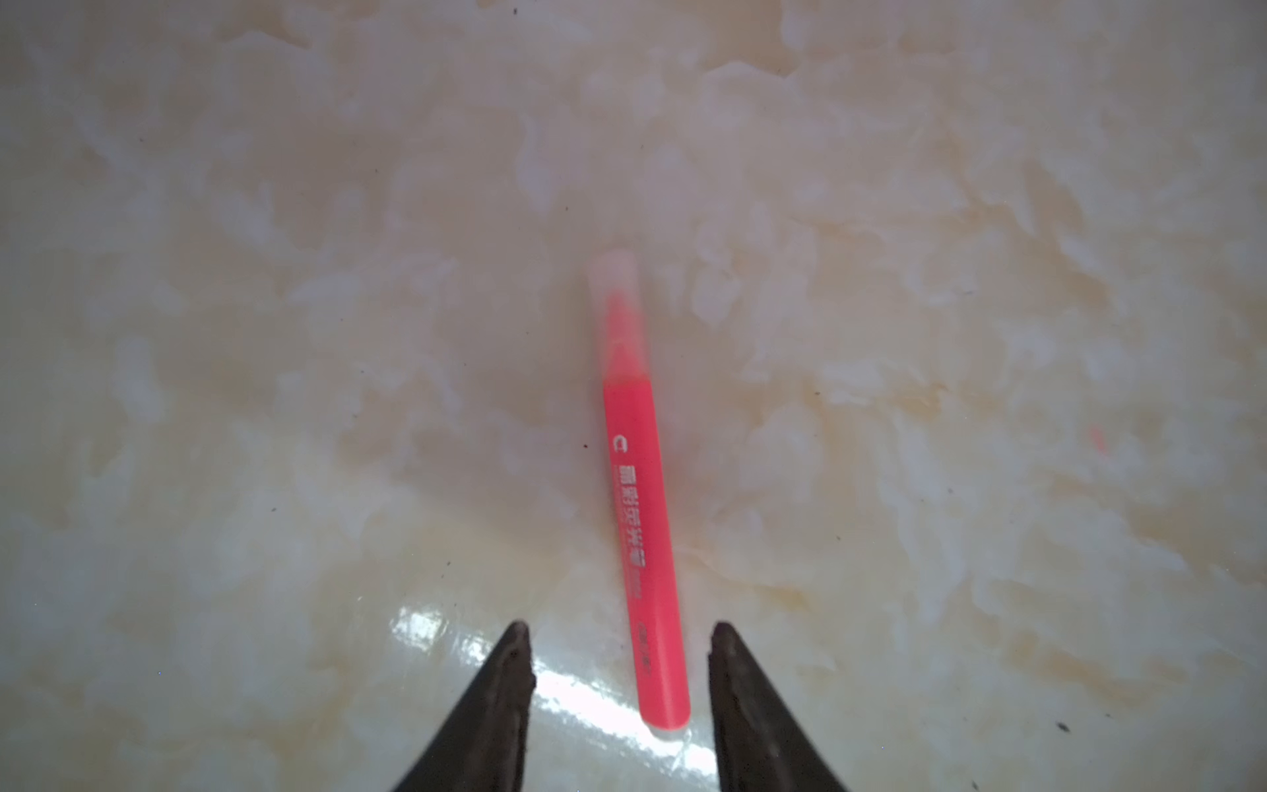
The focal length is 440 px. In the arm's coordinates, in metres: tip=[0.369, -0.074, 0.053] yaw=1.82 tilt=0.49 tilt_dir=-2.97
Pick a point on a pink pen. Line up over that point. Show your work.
Pink pen: pixel (644, 548)
Going straight down, the gripper lands at: (606, 571)
Error right in the picture: about 0.011 m
Error up in the picture: about 0.010 m
Picture right, in the arm's axes = (cos(yaw), sin(yaw)) = (cos(1.82), sin(1.82)) = (-0.247, 0.969)
Picture up, in the arm's axes = (-sin(yaw), cos(yaw)) = (-0.969, -0.247)
Move = error right * picture right + error up * picture up = 0.011 * (-0.247, 0.969) + 0.010 * (-0.969, -0.247) = (-0.012, 0.008) m
Target = tip + move = (0.369, -0.074) + (-0.012, 0.008) = (0.357, -0.066) m
Length of the move = sqrt((-0.012)^2 + 0.008^2) = 0.014 m
Already lined up (within 0.02 m)? 0.014 < 0.02, so yes
